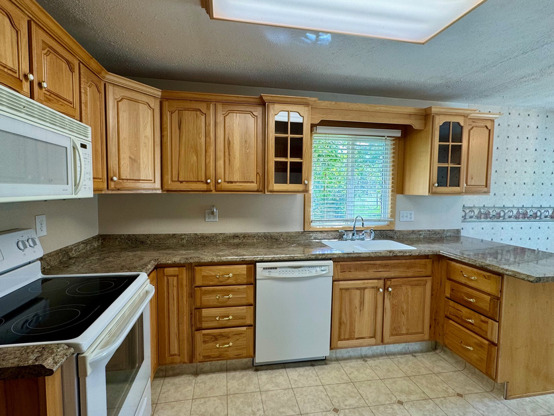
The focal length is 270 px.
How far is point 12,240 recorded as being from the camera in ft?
4.24

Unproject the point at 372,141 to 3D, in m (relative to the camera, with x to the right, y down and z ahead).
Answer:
(0.97, -0.68, 2.82)

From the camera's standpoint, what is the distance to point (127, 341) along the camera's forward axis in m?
1.25

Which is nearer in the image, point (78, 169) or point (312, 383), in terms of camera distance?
point (78, 169)

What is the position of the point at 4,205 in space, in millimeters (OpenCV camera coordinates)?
(-1396, -12, 1350)

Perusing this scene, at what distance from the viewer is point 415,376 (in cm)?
213

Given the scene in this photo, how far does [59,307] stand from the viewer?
3.73ft

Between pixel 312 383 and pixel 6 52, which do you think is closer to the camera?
pixel 6 52

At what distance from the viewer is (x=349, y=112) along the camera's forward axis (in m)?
2.45

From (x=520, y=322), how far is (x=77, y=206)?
3.24 metres

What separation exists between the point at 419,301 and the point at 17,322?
2.62 meters

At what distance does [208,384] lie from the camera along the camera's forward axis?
1.98 m

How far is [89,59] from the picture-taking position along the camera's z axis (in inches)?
61.5

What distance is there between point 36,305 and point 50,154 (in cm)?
65

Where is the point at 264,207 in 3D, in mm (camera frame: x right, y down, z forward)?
(-126, -9, 2599)

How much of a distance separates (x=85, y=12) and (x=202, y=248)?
1.70 metres

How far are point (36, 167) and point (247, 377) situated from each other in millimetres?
1907

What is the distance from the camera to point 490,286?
196cm

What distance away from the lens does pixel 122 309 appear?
1.16m

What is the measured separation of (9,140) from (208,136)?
137 cm

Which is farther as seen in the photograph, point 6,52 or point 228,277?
point 228,277

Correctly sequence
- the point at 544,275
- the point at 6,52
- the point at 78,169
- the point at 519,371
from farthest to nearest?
the point at 519,371, the point at 544,275, the point at 78,169, the point at 6,52

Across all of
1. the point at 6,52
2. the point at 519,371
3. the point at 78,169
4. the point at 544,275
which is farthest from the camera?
the point at 519,371
